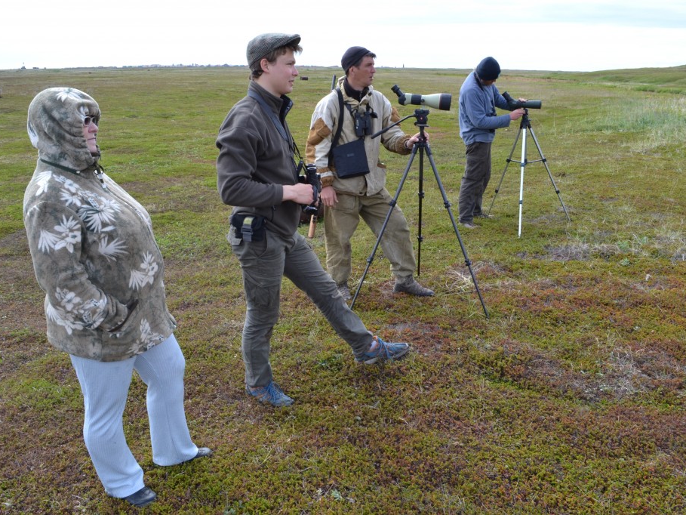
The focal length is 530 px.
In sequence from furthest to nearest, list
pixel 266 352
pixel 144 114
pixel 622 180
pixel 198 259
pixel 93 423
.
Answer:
pixel 144 114 → pixel 622 180 → pixel 198 259 → pixel 266 352 → pixel 93 423

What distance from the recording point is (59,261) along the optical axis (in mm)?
2576

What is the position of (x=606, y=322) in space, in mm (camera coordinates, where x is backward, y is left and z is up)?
(-5453, -2691, -660)

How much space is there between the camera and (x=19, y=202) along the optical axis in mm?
11273

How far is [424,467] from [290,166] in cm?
231

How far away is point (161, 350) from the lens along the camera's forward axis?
3.21 meters

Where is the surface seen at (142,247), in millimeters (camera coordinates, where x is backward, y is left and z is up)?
(-2973, 1148, 58)

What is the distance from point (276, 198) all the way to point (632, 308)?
430 centimetres

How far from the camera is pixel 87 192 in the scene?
2750mm

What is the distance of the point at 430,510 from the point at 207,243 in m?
6.29

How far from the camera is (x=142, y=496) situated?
3.32m

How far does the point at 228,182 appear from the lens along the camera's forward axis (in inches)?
132

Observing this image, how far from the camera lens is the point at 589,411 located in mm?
4150

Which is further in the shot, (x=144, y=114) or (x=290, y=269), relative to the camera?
(x=144, y=114)

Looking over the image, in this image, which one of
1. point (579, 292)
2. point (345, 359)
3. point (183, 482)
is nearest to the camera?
point (183, 482)

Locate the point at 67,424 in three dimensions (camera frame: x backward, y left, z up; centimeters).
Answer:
(-418, 223, -134)

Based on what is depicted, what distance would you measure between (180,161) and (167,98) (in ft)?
89.8

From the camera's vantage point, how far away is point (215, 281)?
280 inches

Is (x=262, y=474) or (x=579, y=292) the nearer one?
(x=262, y=474)

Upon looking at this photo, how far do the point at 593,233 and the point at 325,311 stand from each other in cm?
553

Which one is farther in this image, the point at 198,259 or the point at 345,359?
the point at 198,259

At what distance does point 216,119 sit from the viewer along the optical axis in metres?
27.0

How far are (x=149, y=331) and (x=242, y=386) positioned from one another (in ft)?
5.67
